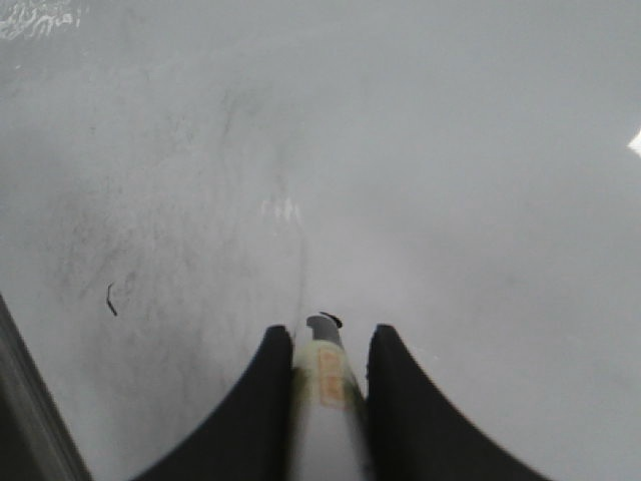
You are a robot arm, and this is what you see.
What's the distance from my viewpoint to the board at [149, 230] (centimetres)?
22.7 cm
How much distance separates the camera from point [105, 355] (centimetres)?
21.8 cm
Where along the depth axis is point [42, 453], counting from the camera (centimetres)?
21.2 cm
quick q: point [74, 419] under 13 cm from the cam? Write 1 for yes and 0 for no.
0
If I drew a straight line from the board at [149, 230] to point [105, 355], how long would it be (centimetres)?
5.8 cm
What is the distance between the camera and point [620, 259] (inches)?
6.1 in
